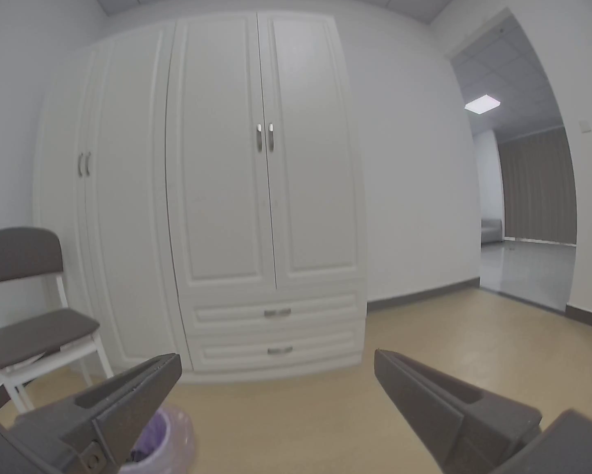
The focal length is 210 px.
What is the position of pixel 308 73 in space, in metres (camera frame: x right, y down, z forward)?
(0.070, -0.710, 0.805)

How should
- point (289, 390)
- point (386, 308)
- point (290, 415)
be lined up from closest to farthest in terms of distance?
point (290, 415) < point (289, 390) < point (386, 308)

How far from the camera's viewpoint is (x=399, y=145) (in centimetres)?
151.5

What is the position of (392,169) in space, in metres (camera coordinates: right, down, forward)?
(0.723, -0.505, 1.506)

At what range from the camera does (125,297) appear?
0.697 meters

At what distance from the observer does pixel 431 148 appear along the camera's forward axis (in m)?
1.585

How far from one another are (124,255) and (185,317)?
1.179ft

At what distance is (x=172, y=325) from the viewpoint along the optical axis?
0.744m

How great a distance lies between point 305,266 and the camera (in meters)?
0.842

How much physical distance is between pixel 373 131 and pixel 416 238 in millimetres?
871

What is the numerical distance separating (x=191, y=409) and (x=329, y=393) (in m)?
0.572

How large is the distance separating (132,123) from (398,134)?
1.718m

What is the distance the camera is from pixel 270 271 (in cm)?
81.5

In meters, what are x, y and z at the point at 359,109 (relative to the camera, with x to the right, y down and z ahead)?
(0.477, -0.929, 1.425)

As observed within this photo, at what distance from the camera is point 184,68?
2.285 ft

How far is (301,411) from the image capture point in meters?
0.657

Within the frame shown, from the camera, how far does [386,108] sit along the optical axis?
1486 mm

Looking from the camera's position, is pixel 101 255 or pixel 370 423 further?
pixel 101 255

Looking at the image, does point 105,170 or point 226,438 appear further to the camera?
point 105,170

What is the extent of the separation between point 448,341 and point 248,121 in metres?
1.515

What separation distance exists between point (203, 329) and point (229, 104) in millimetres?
922

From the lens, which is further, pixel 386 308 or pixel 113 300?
pixel 386 308

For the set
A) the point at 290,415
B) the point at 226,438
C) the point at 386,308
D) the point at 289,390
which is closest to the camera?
the point at 226,438
